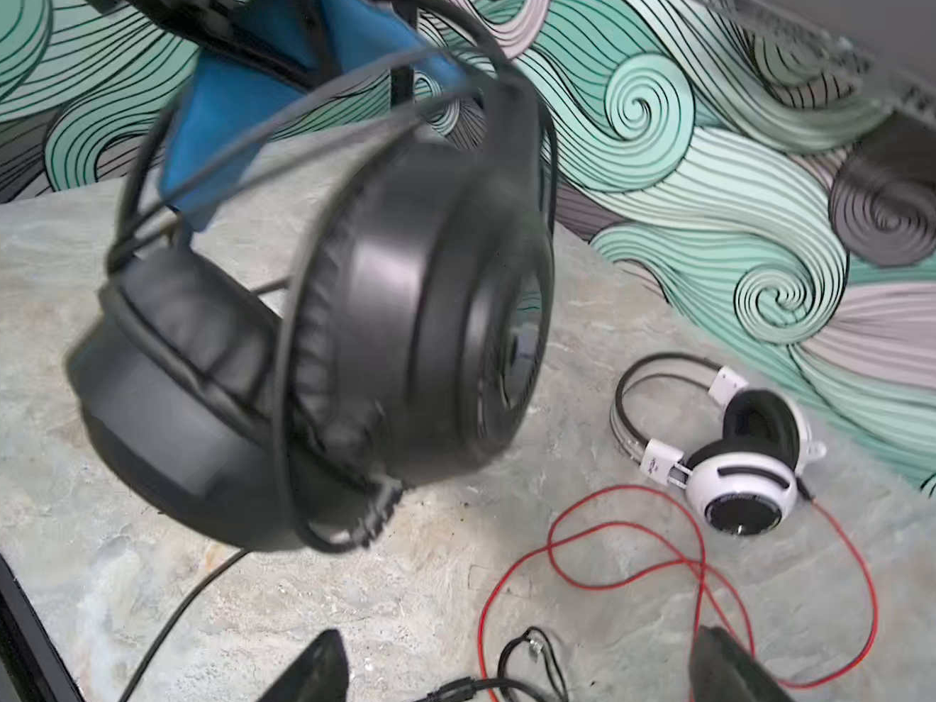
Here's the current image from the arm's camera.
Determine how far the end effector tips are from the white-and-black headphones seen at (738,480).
396 mm.
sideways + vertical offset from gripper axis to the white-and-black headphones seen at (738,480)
203 mm right, 184 mm down.
